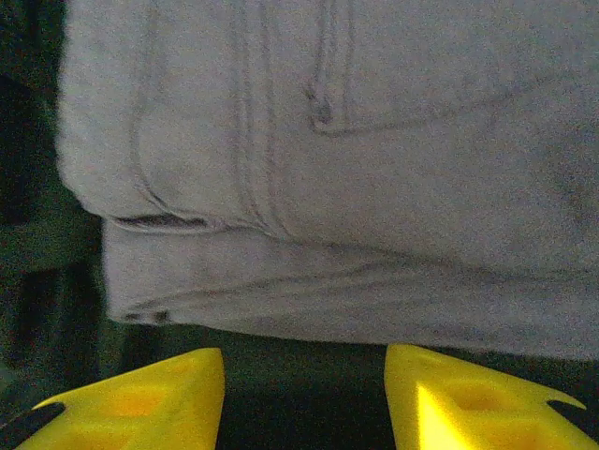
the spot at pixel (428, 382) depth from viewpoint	70 mm
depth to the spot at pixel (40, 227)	156 mm
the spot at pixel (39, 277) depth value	158 mm
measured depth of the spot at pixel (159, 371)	77 mm
